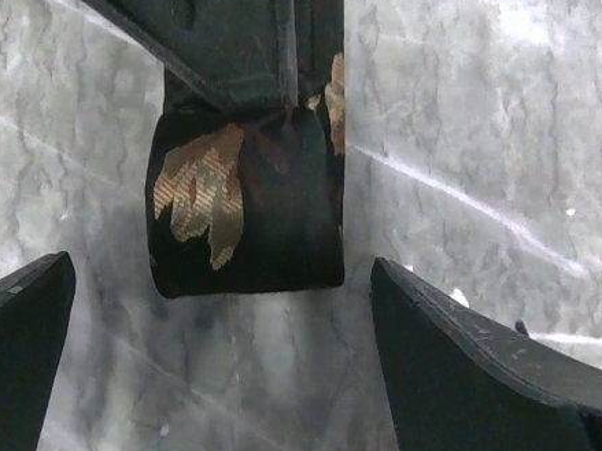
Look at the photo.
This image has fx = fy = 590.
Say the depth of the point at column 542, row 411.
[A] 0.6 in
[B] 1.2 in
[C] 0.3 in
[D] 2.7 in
D
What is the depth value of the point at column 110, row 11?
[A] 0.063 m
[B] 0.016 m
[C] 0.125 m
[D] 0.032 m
C
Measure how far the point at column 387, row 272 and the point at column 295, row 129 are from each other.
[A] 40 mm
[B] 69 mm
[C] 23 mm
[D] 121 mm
A
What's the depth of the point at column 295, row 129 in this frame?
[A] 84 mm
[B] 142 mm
B
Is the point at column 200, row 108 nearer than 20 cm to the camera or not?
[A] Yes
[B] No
A
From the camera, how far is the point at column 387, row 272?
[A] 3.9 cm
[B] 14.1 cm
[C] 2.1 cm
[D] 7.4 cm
B
